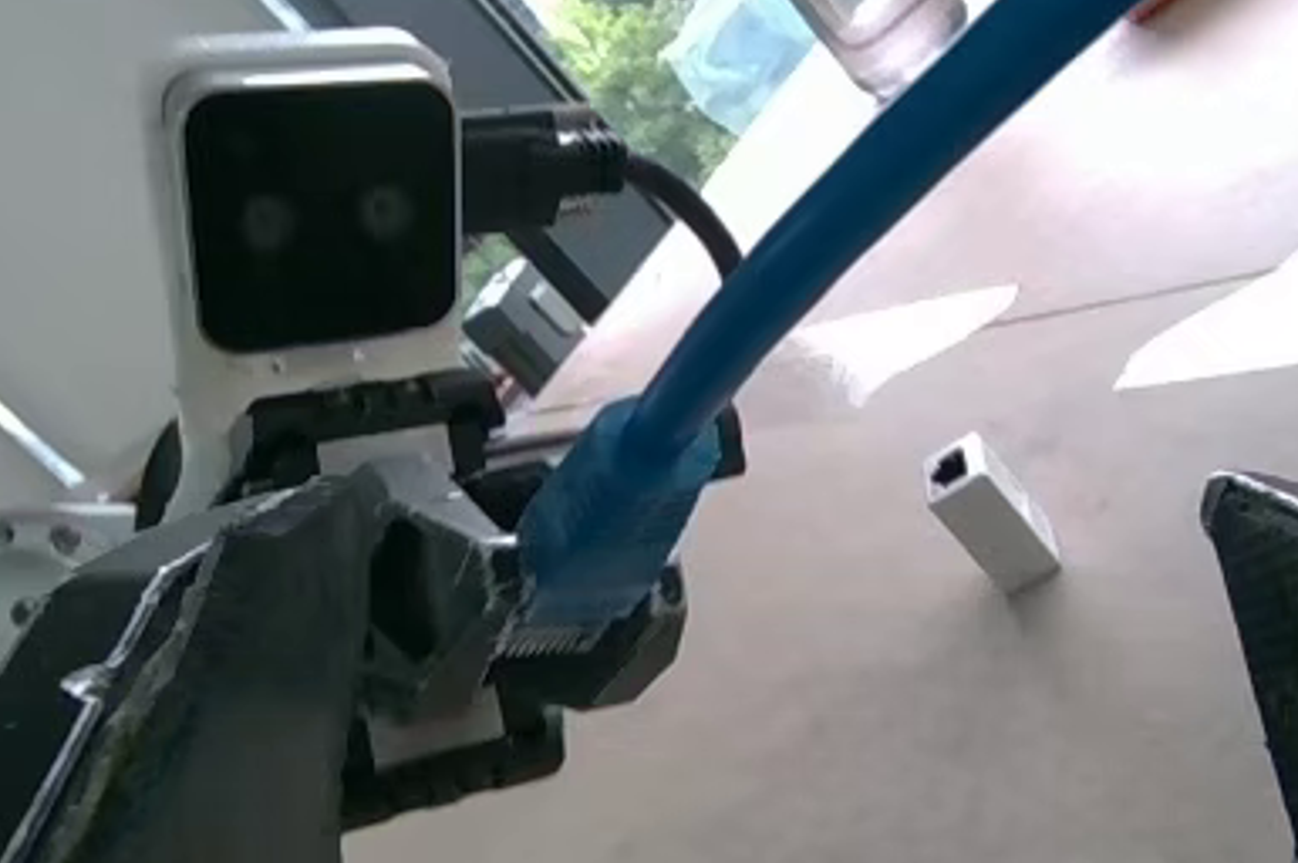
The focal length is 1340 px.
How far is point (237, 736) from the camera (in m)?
0.07
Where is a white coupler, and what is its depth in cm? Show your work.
Pixel: (992, 514)
Edges: (937, 451), (1043, 578)
Apparent size = √((1043 − 937)² + (578 − 451)²) = 165 px
Actual size ≈ 4.0 cm
Distance from the camera = focal length × actual size / apparent size = 1340 × 4.0 / 165 = 32.5 cm
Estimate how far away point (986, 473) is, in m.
0.30
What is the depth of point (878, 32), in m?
0.64
